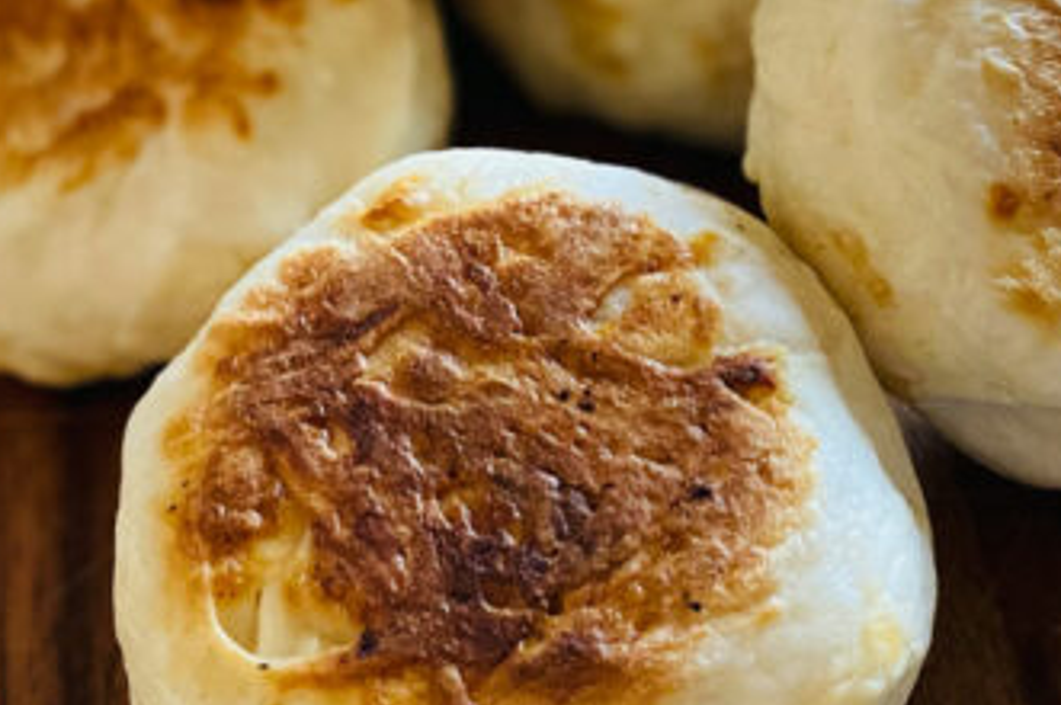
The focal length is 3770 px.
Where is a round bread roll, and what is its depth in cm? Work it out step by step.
Pixel: (520, 562)
Endpoints: (123, 543), (931, 575)
Apparent size = sqrt((931 - 123)**2 + (575 - 543)**2) = 809 px
Actual size ~ 8.3 cm
Distance from the camera = focal length * actual size / apparent size = 3770 * 8.3 / 809 = 38.7 cm
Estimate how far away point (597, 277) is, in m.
0.402
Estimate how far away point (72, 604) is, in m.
0.435
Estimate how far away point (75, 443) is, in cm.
45.3
